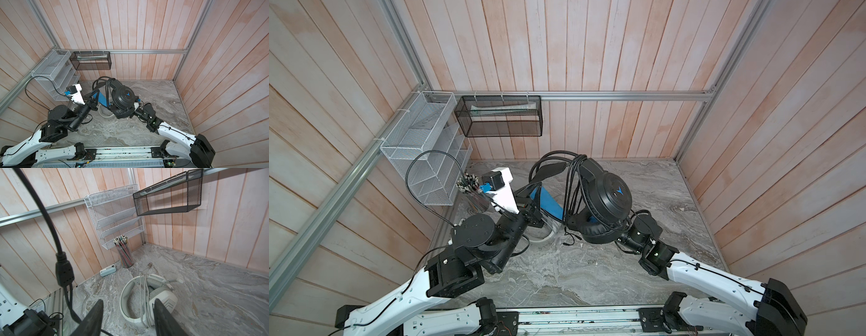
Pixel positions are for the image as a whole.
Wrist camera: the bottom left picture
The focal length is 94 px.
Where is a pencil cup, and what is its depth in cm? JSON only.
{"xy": [125, 256], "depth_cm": 58.8}
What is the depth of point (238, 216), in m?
0.38
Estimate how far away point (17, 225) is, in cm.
46.6
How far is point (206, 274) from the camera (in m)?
0.41
